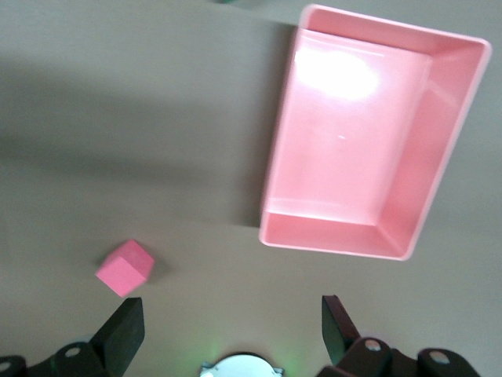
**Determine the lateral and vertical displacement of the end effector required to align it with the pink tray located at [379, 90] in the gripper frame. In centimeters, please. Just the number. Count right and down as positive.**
21.6, -18.0

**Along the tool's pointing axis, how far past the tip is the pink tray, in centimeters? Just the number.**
34.0

